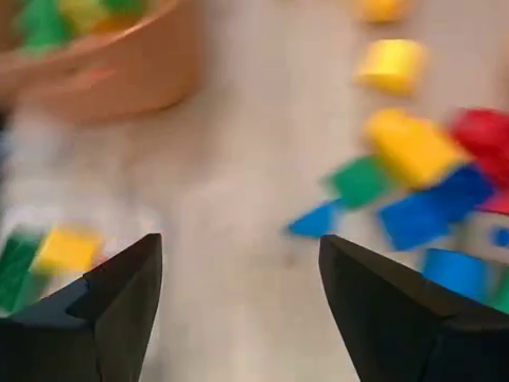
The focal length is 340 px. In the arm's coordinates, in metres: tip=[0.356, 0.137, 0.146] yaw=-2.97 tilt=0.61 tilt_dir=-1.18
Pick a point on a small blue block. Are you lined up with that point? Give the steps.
Small blue block: pixel (460, 272)
Where the gripper would land if lowered vertically: (258, 268)
Error right in the image ≈ 0.127 m
Error up in the image ≈ -0.005 m
Image right, in the arm's axes = (cos(yaw), sin(yaw)) = (cos(-2.97), sin(-2.97)) = (-0.985, -0.171)
Image up, in the arm's axes = (-sin(yaw), cos(yaw)) = (0.171, -0.985)
Move = error right × image right + error up × image up = 0.127 × (-0.985, -0.171) + (-0.005) × (0.171, -0.985) = (-0.126, -0.017) m
Goal = tip + move = (0.356, 0.137) + (-0.126, -0.017) = (0.230, 0.120) m
Length of the move = √((-0.126)² + (-0.017)²) = 0.127 m
Lined up (within 0.02 m)? 0.127 ≥ 0.02, so no
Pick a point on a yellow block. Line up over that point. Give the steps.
Yellow block: pixel (392, 68)
Where the gripper would land if lowered vertically: (258, 268)
Error right in the image ≈ 0.102 m
Error up in the image ≈ 0.139 m
Image right, in the arm's axes = (cos(yaw), sin(yaw)) = (cos(-2.97), sin(-2.97)) = (-0.985, -0.171)
Image up, in the arm's axes = (-sin(yaw), cos(yaw)) = (0.171, -0.985)
Move = error right × image right + error up × image up = 0.102 × (-0.985, -0.171) + 0.139 × (0.171, -0.985) = (-0.077, -0.154) m
Goal = tip + move = (0.356, 0.137) + (-0.077, -0.154) = (0.279, -0.017) m
Length of the move = √((-0.077)² + (-0.154)²) = 0.172 m
Already lined up (within 0.02 m)? 0.172 ≥ 0.02, so no
